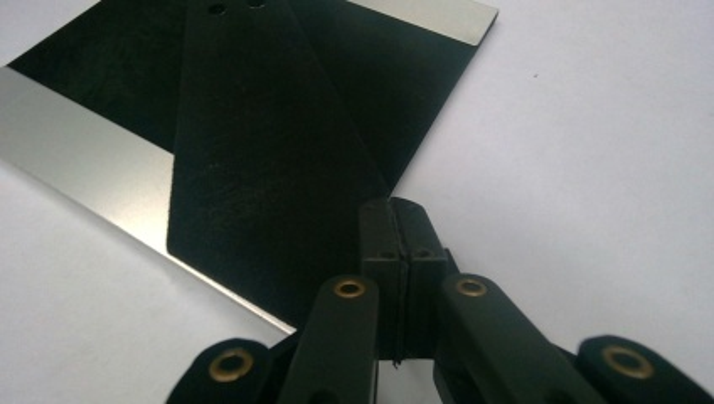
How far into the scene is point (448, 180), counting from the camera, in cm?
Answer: 12.6 cm.
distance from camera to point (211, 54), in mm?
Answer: 149 mm.
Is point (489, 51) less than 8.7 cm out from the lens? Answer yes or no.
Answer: No.
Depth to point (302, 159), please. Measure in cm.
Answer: 11.1 cm.
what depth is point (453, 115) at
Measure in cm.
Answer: 14.0 cm.
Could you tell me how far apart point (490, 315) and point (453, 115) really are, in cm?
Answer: 9.5 cm.
